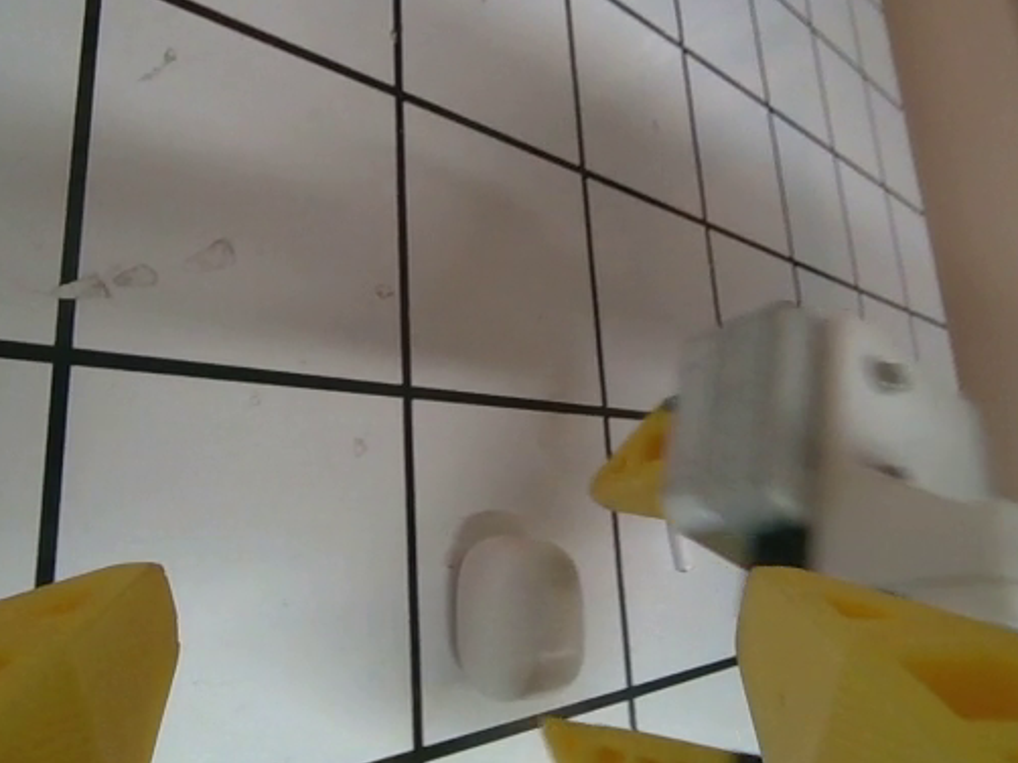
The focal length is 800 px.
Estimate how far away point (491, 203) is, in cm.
28.9
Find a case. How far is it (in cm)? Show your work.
Pixel: (514, 609)
Edge pixels: (519, 536), (519, 699)
Size in the image = 699 - 536 = 163 px
Real size ≈ 4.6 cm
Distance from the camera = focal length × real size / size in the image = 800 × 4.6 / 163 = 22.6 cm
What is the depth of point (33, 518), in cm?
16.5
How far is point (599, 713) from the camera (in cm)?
27.1
